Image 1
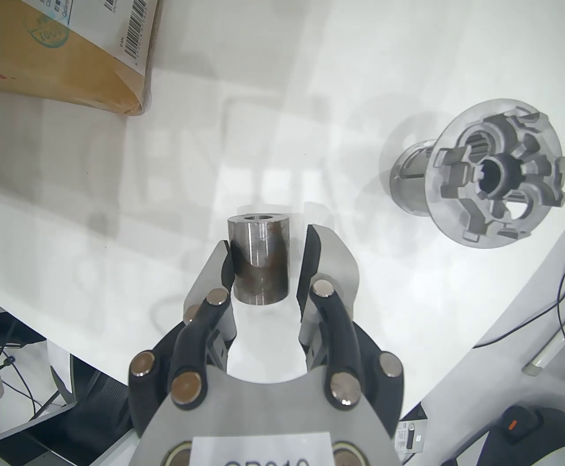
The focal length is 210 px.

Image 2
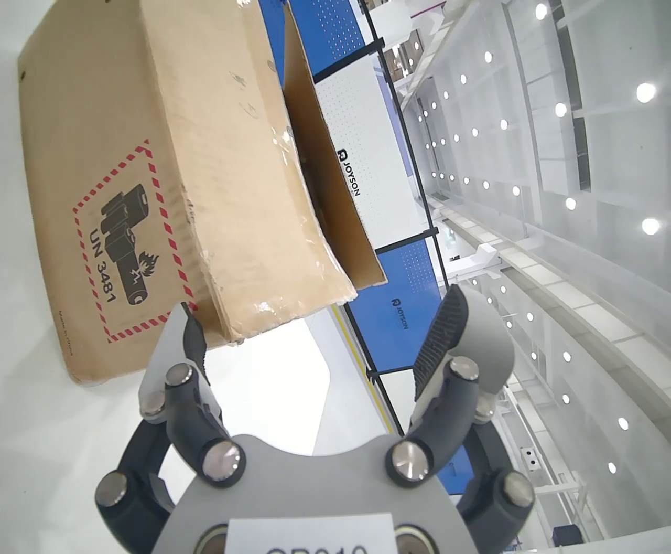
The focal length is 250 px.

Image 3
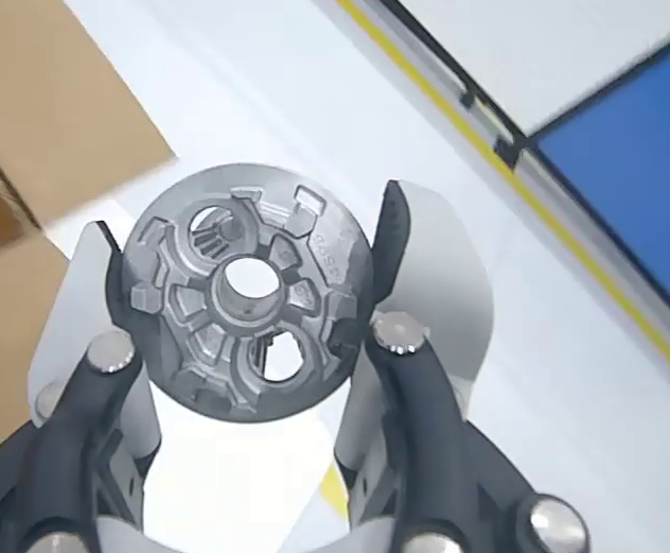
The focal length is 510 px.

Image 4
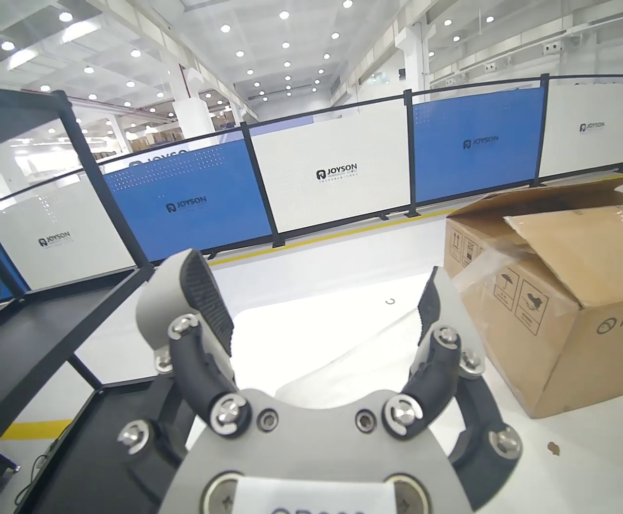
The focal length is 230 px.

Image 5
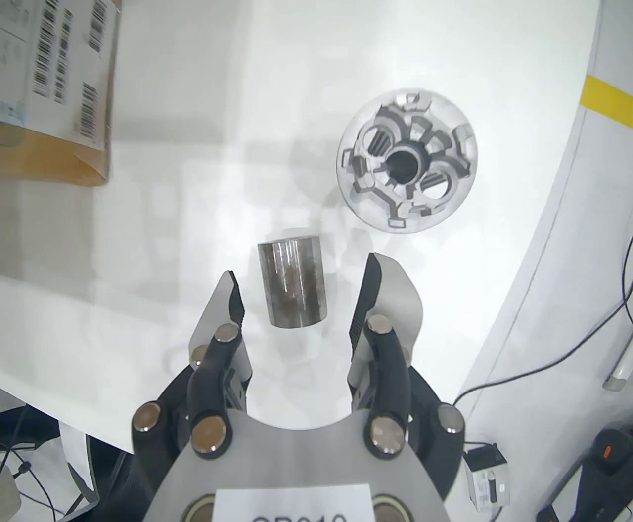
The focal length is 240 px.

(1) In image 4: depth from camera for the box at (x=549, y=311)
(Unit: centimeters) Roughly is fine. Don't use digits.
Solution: Twenty centimetres
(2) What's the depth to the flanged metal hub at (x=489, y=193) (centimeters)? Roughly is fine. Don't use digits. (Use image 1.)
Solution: Eight centimetres
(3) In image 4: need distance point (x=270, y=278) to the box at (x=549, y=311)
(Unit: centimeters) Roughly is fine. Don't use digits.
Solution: One hundred eighty-one centimetres
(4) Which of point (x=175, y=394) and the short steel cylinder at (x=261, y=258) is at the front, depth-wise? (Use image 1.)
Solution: Point (x=175, y=394)
